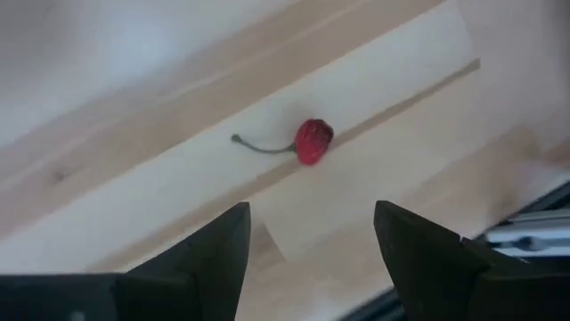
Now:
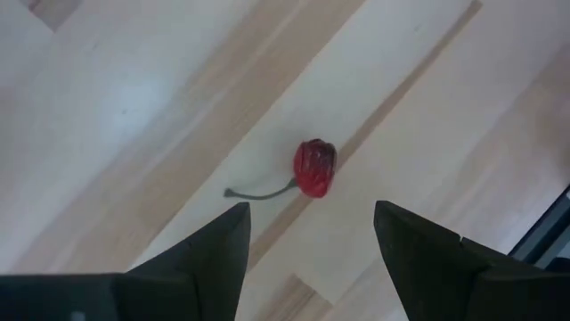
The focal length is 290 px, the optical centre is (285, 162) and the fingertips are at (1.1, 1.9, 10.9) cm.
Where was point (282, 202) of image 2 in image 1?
[277, 159]
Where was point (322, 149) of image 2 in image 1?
[324, 129]
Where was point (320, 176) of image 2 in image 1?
[316, 149]
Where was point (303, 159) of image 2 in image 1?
[306, 132]
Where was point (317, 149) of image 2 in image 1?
[320, 127]
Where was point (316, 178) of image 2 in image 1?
[312, 150]
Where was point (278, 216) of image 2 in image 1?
[269, 170]
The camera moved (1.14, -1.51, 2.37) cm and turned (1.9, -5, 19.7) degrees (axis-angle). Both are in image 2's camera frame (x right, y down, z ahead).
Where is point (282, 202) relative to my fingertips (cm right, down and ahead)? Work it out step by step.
In image 1: (277, 159)
Lens distortion: small
Without the rotation = (277, 159) rotated by (-1.9, 5, -19.7) degrees = (303, 167)
Parallax in y = 167 - 202 = -35 px
Pixels from centre = 167 - 162 = 5 px
Depth = (focal length · move down - pixels from centre · move ahead) / parallax = (290 · (-1.51) - 5 · 2.37) / (-35) = (-437.9 - 11.85) / (-35) = -449.75 / (-35) = 12.8 cm
Right of the camera = (x - centre x) · depth / focal length = (282 - 285) · 12.8 / 290 = -0.1 cm
Down from the camera = (y - centre y) · depth / focal length = (202 - 162) · 12.8 / 290 = 1.8 cm
Offset = (right, down, depth) - fingertips = (-0.1, 1.8, 12.8) - (1.1, 1.9, 10.9) = (-1.2, -0.1, 1.9) cm
Between the fingers? no
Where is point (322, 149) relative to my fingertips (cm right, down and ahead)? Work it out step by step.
In image 1: (324, 129)
Lens distortion: small
Without the rotation = (324, 129) rotated by (-1.9, 5, -19.7) degrees = (337, 122)
Parallax in y = 122 - 149 = -27 px
Pixels from centre = 122 - 162 = -40 px
Depth = (focal length · move down - pixels from centre · move ahead) / parallax = (290 · (-1.51) - (-40) · 2.37) / (-27) = (-437.9 - (-94.8)) / (-27) = -343.1 / (-27) = 12.7 cm
Right of the camera = (x - centre x) · depth / focal length = (322 - 285) · 12.7 / 290 = 1.6 cm
Down from the camera = (y - centre y) · depth / focal length = (149 - 162) · 12.7 / 290 = -0.6 cm
Offset = (right, down, depth) - fingertips = (1.6, -0.6, 12.7) - (1.1, 1.9, 10.9) = (0.5, -2.5, 1.8) cm
Between the fingers? no
